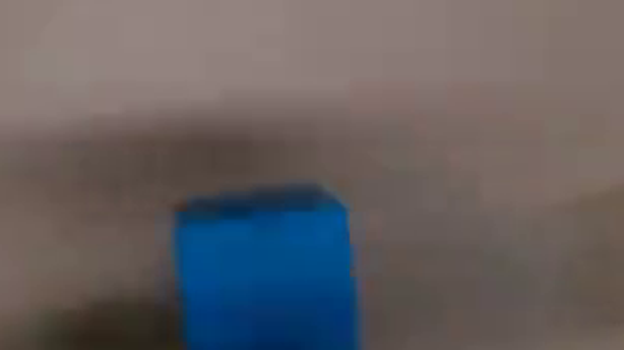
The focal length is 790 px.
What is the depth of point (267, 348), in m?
0.221
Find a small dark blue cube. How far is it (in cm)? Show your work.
Location: (263, 257)
Edge pixels: (182, 299), (352, 278)
Span in pixels = √((352 − 182)² + (299 − 278)²) = 171 px
True span ≈ 4.8 cm
Depth = focal length × true span ÷ span in pixels = 790 × 4.8 ÷ 171 = 22.2 cm
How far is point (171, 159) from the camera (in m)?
0.266
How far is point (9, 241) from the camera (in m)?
0.265
